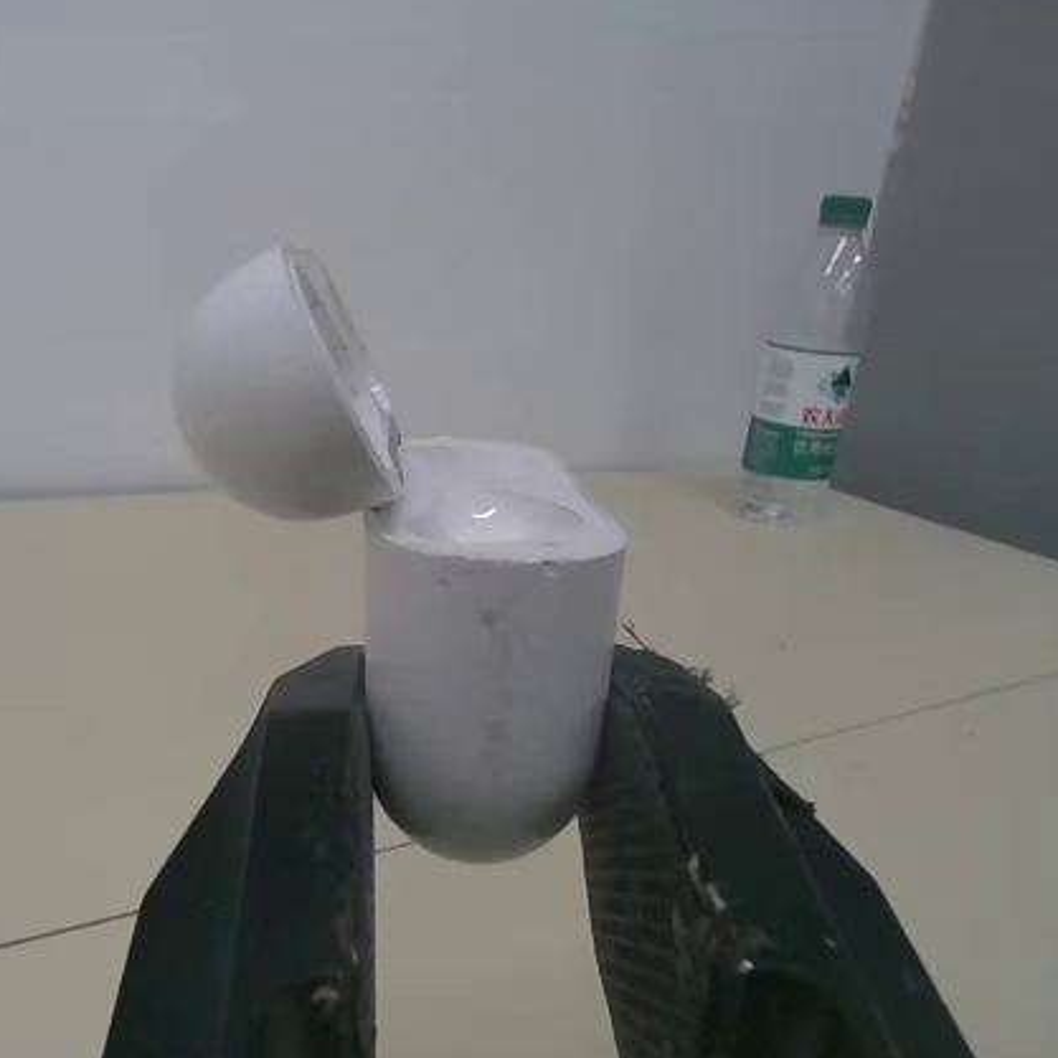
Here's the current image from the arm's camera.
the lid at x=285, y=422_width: 15 mm.
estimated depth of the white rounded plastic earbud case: 72 mm.
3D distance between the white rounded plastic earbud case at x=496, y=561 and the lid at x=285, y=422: 18 mm.
